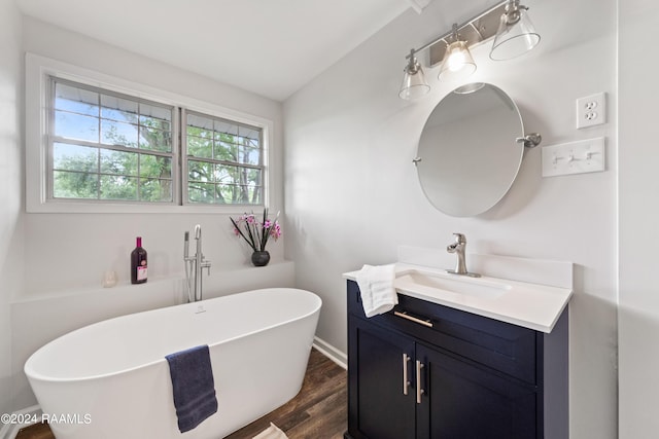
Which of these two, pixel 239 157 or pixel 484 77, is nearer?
pixel 484 77

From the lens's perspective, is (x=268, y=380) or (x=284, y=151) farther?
(x=284, y=151)

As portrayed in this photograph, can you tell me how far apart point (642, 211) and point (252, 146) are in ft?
9.49

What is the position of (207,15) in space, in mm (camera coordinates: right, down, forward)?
(-819, -1369, 1709)

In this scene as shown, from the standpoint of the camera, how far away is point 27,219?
67.2 inches

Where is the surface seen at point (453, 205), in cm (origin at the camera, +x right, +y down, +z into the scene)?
(70, -8, 144)

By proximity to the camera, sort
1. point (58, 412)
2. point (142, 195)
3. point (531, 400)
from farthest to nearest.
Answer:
1. point (142, 195)
2. point (58, 412)
3. point (531, 400)

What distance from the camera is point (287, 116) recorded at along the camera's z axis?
2865mm

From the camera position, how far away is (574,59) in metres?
1.07

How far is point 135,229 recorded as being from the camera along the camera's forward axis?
82.1 inches

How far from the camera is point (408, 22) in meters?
1.66

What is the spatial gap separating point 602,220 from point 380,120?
51.8 inches

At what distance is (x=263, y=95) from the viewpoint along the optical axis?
9.12 ft

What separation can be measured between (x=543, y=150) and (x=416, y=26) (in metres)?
1.11

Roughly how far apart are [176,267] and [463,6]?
9.12ft

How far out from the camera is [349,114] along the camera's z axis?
6.84 feet

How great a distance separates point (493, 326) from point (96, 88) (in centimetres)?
300

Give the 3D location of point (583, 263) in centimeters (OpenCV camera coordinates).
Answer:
(105, 18, 106)

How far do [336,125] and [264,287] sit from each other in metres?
1.70

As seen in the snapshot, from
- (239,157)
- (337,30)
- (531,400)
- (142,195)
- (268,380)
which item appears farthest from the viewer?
(239,157)

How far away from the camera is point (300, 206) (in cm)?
268

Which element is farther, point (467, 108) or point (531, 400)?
point (467, 108)

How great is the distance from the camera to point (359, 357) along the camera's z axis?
1371 mm
